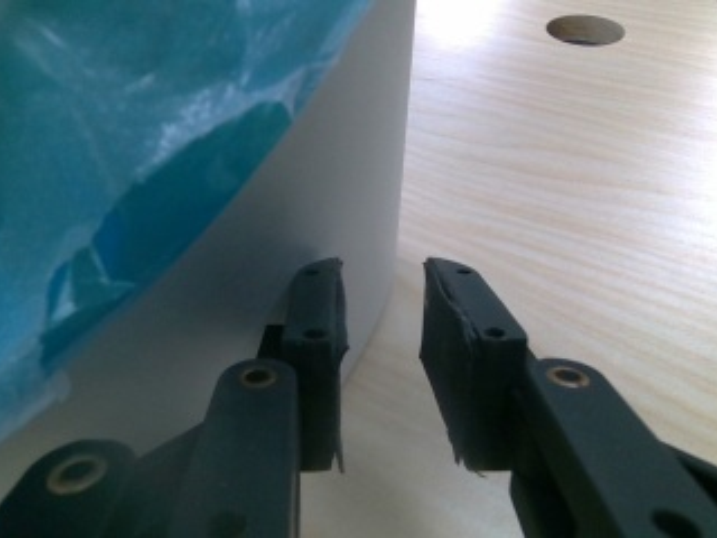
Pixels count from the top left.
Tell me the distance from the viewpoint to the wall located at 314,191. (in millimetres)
98 millimetres
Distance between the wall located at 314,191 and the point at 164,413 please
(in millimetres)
50 millimetres
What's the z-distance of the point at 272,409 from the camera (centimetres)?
6.3 centimetres
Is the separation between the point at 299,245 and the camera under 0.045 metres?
No
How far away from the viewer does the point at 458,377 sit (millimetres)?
83 millimetres
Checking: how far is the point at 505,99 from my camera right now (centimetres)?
28.4 centimetres
